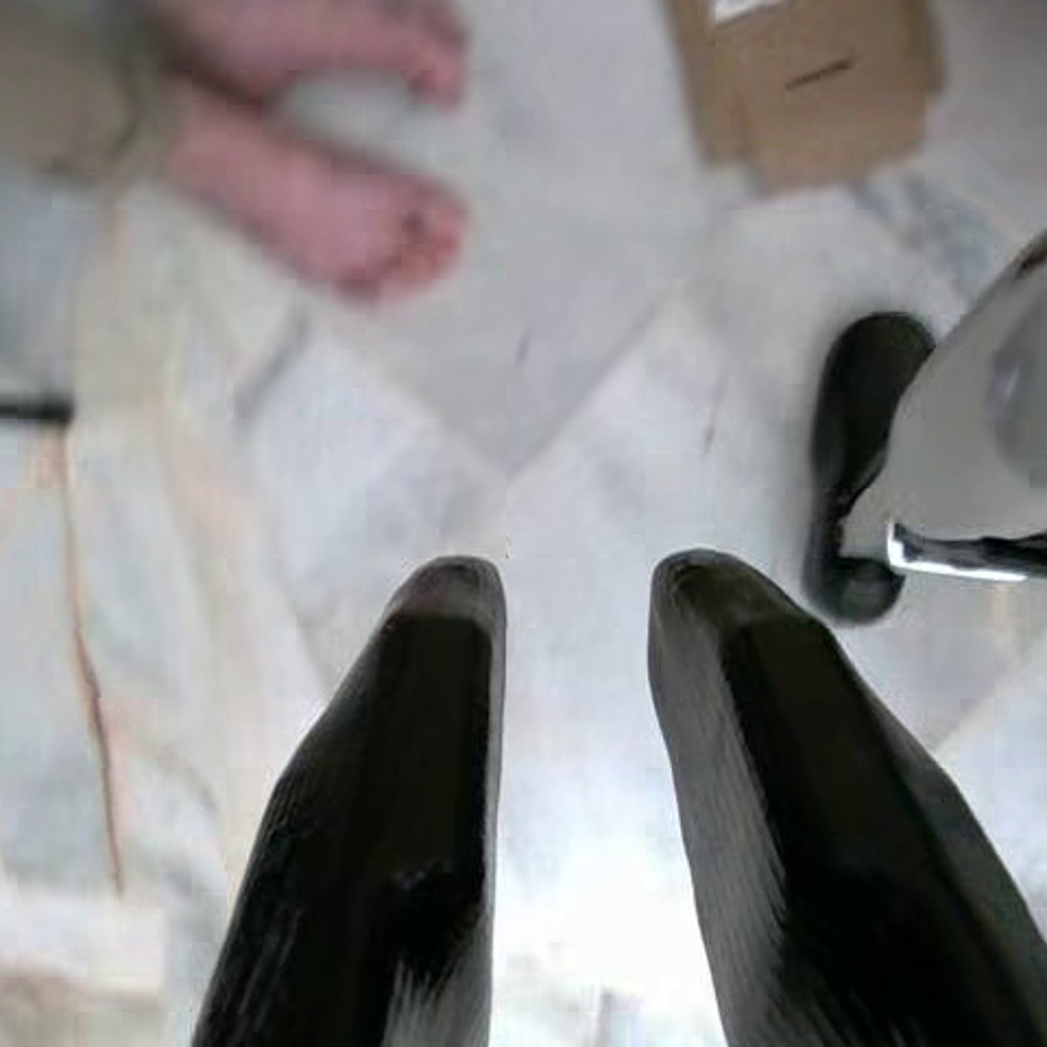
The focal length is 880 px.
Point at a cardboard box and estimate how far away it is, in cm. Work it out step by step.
Position in the image: (814, 92)
Opposite edges: (688, 93), (936, 93)
Apparent size = 936 − 688 = 248 px
Actual size ≈ 15.3 cm
Depth = focal length × actual size / apparent size = 880 × 15.3 / 248 = 54.3 cm
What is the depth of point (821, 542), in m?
0.58
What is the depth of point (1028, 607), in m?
0.56
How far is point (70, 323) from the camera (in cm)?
71.1
